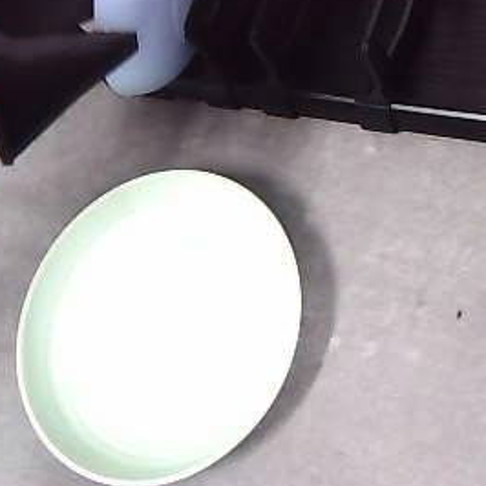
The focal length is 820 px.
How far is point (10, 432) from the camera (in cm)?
55.3
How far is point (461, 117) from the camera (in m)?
0.463
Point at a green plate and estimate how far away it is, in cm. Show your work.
Location: (161, 316)
Edge pixels: (86, 476), (232, 183)
Size in pixels = √((232 − 86)² + (476 − 183)²) = 327 px
Real size ≈ 19.9 cm
Distance from the camera = focal length × real size ÷ size in pixels = 820 × 19.9 ÷ 327 = 49.9 cm
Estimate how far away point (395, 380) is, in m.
0.463
